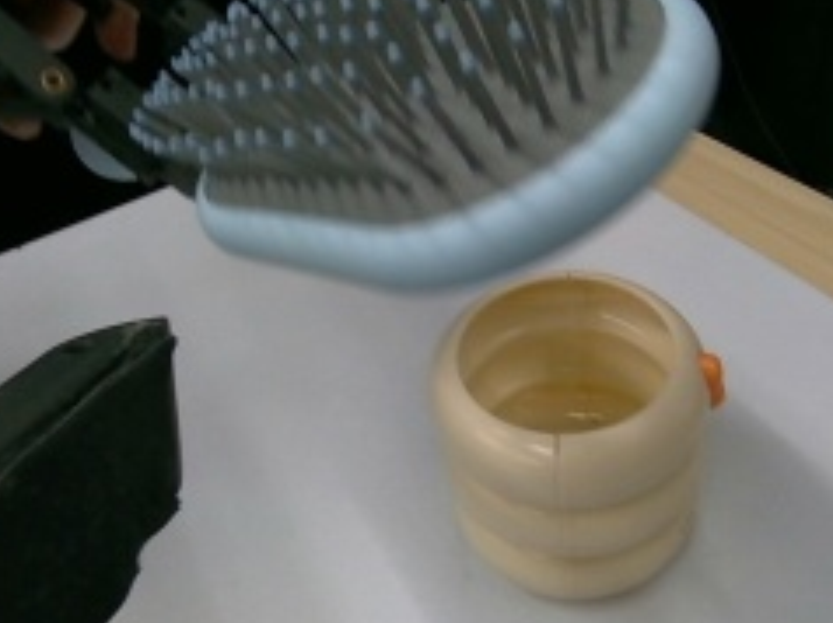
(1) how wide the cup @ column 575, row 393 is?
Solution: Around 98 mm
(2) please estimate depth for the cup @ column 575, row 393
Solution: Around 323 mm
